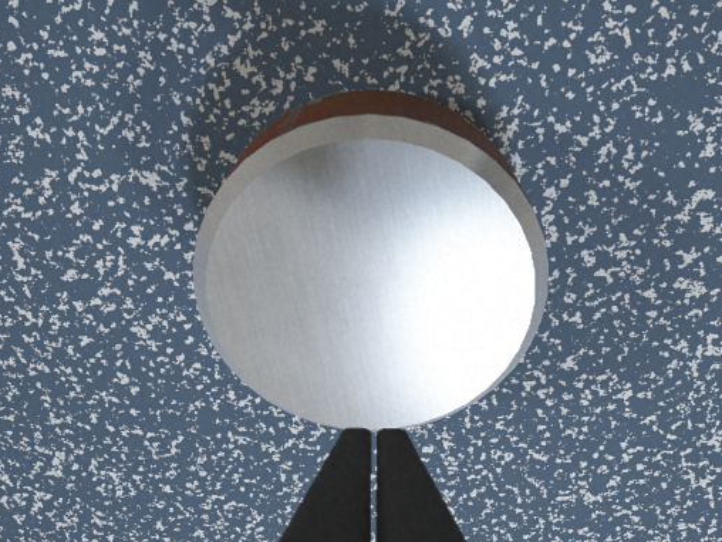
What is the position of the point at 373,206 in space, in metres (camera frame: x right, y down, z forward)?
(0.003, -0.014, 0.147)

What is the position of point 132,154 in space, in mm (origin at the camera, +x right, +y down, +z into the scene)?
(-61, -31, 180)

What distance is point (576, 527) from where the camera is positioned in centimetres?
23.5

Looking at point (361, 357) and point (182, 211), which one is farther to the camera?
point (182, 211)

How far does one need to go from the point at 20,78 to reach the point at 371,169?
98 mm

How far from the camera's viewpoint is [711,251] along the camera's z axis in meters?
0.187

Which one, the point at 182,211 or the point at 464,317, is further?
the point at 182,211

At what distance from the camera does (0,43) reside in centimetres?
16.8

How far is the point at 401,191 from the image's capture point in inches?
5.71

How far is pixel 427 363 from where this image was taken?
165mm

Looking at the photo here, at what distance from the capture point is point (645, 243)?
186mm

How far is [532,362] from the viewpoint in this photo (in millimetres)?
205

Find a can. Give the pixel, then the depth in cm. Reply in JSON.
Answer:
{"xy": [371, 262], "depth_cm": 15.3}

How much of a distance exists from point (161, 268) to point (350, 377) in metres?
0.068

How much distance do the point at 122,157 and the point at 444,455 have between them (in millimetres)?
137

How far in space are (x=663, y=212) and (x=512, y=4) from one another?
70 millimetres

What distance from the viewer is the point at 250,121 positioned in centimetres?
17.5
